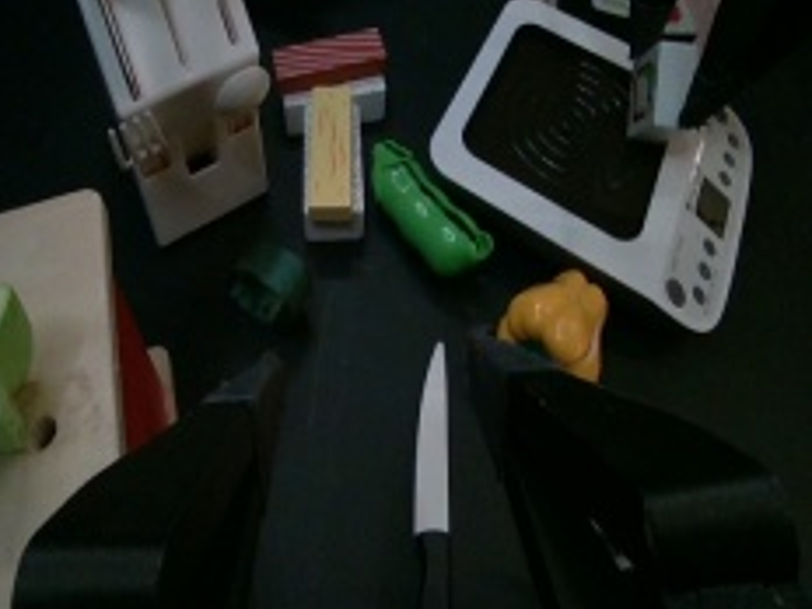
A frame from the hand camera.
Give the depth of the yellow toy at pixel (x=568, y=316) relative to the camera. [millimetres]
About 266 mm.
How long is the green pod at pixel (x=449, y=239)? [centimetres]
About 7.8 cm.
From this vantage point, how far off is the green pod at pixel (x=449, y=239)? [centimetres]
About 30.0 cm.
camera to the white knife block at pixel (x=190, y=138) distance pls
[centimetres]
About 28.0 cm.
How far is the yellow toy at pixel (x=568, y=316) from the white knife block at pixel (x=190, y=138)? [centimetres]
About 20.0 cm.
